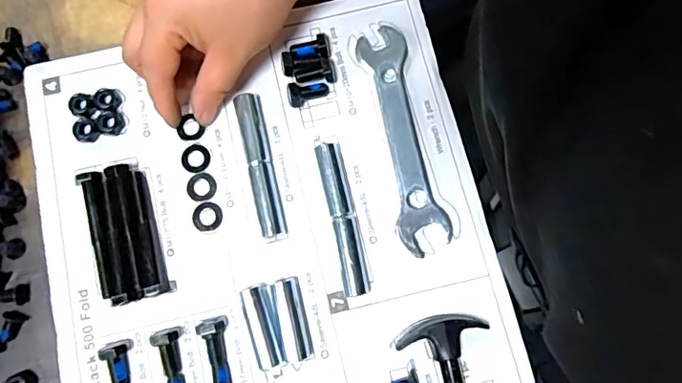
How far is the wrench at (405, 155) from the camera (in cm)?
35.6
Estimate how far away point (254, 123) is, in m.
0.344
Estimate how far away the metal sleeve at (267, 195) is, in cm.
34.4
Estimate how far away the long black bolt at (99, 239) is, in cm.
34.0
